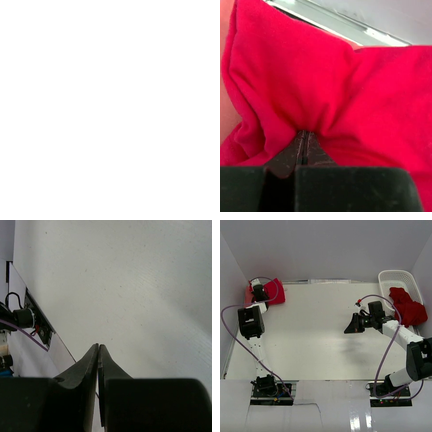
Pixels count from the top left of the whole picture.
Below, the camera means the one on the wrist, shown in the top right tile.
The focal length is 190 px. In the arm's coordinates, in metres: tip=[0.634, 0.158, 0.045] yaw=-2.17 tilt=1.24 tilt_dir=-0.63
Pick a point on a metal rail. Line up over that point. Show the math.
Metal rail: pixel (327, 19)
Spot straight below the gripper: (306, 136)
Gap right in the image ~ 0.022 m
Gap up in the image ~ 0.153 m
Image right, in the arm's axes = (cos(yaw), sin(yaw)) = (cos(-2.17), sin(-2.17)) = (-0.564, -0.826)
Image up, in the arm's axes = (-sin(yaw), cos(yaw)) = (0.826, -0.564)
Move = gap right * image right + gap up * image up = 0.022 * (-0.564, -0.826) + 0.153 * (0.826, -0.564) = (0.114, -0.104) m
New position = tip + move = (0.634, 0.158) + (0.114, -0.104) = (0.748, 0.054) m
Length of the move = sqrt(0.114**2 + (-0.104)**2) = 0.154 m
Already lined up (within 0.02 m)? 0.154 >= 0.02, so no
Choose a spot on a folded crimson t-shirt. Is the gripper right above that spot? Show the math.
Folded crimson t-shirt: pixel (379, 94)
Spot straight below the gripper: (306, 136)
Gap right in the image ~ 0.056 m
Gap up in the image ~ 0.033 m
Image right, in the arm's axes = (cos(yaw), sin(yaw)) = (cos(-2.17), sin(-2.17)) = (-0.564, -0.826)
Image up, in the arm's axes = (-sin(yaw), cos(yaw)) = (0.826, -0.564)
Move = gap right * image right + gap up * image up = 0.056 * (-0.564, -0.826) + 0.033 * (0.826, -0.564) = (-0.004, -0.065) m
New position = tip + move = (0.634, 0.158) + (-0.004, -0.065) = (0.630, 0.093) m
Length of the move = sqrt((-0.004)**2 + (-0.065)**2) = 0.065 m
Lined up (within 0.02 m)? 0.065 >= 0.02, so no
